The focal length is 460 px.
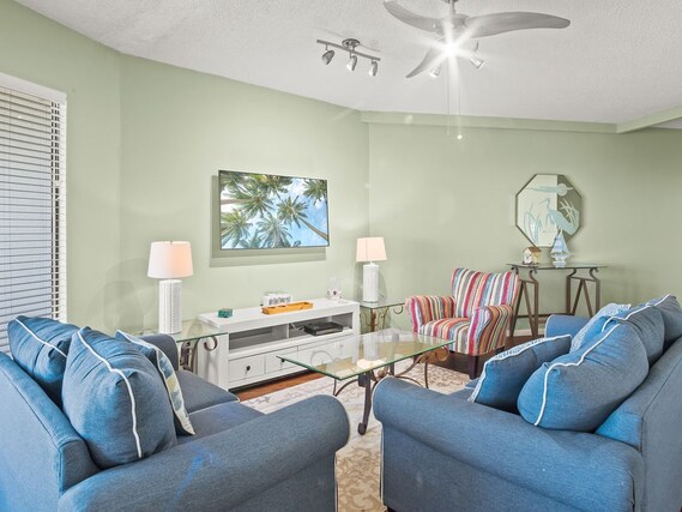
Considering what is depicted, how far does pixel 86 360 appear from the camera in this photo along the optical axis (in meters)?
1.40

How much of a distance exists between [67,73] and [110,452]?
8.93 ft

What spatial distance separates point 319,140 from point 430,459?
350 cm

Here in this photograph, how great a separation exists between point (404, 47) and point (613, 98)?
8.79ft

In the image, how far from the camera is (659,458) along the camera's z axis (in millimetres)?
1568

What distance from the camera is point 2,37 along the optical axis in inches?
99.9

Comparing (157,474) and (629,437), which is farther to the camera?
(629,437)

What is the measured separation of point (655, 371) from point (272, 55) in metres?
3.08

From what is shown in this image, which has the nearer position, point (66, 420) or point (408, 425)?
point (66, 420)

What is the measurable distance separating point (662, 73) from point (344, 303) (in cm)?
338

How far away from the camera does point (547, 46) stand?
10.9ft

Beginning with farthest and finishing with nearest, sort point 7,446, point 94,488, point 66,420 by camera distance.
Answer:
point 7,446
point 66,420
point 94,488

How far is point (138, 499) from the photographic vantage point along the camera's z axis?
3.63 ft

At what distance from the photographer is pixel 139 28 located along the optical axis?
294cm

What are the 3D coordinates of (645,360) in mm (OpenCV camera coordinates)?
(1141, 391, 1749)

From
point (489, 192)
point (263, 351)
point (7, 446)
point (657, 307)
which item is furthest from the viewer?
point (489, 192)

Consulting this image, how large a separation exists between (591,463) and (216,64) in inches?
140

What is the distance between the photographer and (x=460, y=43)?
2.99 m

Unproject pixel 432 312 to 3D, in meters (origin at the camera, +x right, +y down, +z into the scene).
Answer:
(0.84, 0.52, 4.25)

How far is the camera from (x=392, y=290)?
5167 mm

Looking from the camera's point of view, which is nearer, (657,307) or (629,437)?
(629,437)

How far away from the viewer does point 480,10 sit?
9.03 ft

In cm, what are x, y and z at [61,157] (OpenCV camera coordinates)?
(-183, -64, 293)
